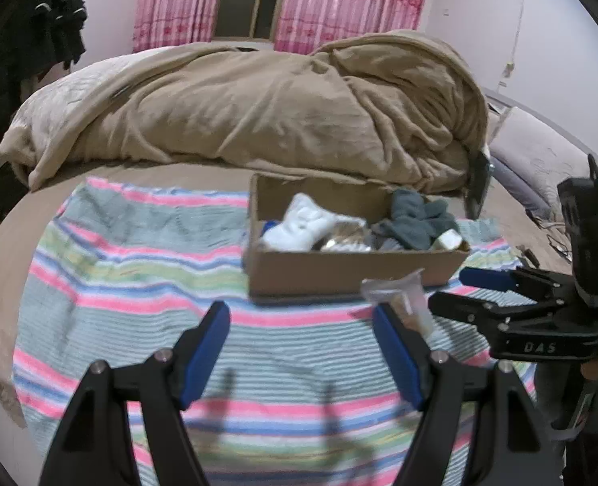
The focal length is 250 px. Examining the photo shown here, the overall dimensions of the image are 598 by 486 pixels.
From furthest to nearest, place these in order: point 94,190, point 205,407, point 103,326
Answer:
point 94,190 → point 103,326 → point 205,407

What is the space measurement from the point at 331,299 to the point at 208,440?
0.577 ft

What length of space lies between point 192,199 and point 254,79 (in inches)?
12.82

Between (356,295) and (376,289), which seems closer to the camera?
(376,289)

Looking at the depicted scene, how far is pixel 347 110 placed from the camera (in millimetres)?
438

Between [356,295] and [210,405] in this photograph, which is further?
[356,295]

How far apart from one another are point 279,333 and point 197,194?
215 millimetres

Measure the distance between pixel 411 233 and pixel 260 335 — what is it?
20.4 centimetres

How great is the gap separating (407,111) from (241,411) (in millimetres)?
592

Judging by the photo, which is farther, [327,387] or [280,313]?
[280,313]

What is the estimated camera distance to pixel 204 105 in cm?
37.7

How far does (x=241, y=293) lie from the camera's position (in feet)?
0.75

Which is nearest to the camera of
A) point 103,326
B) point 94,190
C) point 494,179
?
point 103,326

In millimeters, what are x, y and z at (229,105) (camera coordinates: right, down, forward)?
(-128, -253, 388)

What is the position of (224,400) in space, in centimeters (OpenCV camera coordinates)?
(-5.4, 11.4, 14.6)

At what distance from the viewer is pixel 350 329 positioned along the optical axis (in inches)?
8.73

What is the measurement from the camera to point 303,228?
23.7cm

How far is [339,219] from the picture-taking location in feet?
0.93

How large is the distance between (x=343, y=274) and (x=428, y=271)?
0.350 feet

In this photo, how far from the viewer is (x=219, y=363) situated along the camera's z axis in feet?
0.55

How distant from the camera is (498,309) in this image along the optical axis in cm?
10.9

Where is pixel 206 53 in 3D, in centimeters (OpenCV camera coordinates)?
(-24.2, -49.9, 47.0)

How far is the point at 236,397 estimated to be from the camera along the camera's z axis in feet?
0.50
